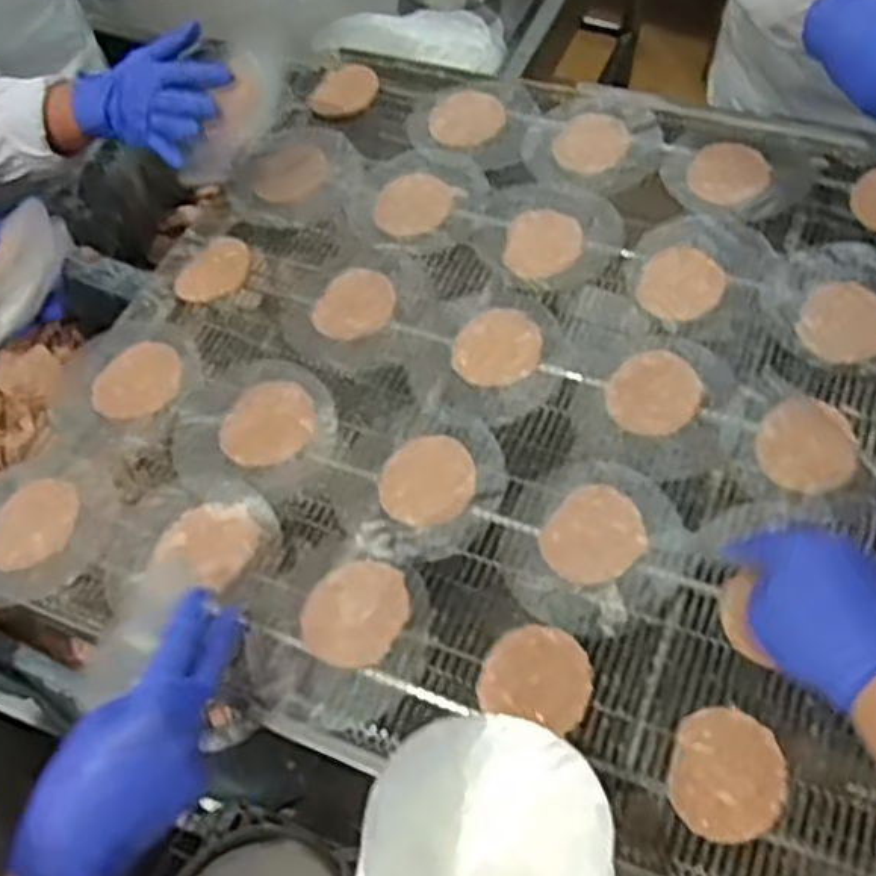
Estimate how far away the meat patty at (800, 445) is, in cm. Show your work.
Edge pixels: (753, 446), (858, 446)
Real size ~ 7.2 cm
Size in the image = 858 - 753 = 105 px
Focal length ~ 990 px
Depth = focal length * real size / size in the image = 990 * 7.2 / 105 = 67.9 cm
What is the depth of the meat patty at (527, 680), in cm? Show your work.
Edge pixels: (483, 659), (592, 695)
Real size ~ 7.0 cm
Size in the image = sqrt((592 - 483)**2 + (695 - 659)**2) = 115 px
Depth = focal length * real size / size in the image = 990 * 7.0 / 115 = 60.3 cm
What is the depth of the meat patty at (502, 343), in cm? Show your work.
Edge pixels: (452, 348), (543, 348)
Real size ~ 7.0 cm
Size in the image = 543 - 452 = 91 px
Depth = focal length * real size / size in the image = 990 * 7.0 / 91 = 76.2 cm
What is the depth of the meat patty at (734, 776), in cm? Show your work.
Edge pixels: (729, 707), (729, 846)
Real size ~ 7.9 cm
Size in the image = 846 - 707 = 139 px
Depth = focal length * real size / size in the image = 990 * 7.9 / 139 = 56.3 cm
